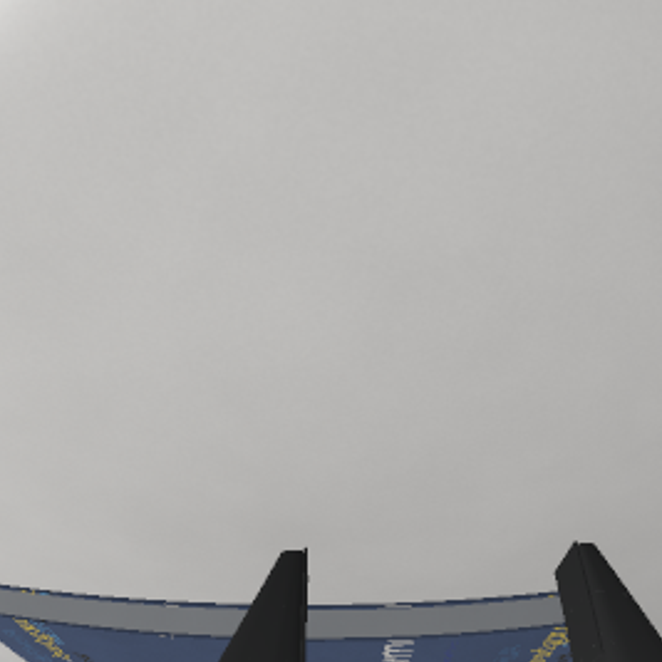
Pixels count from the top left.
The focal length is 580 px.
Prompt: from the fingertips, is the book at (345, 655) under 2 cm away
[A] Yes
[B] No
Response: B

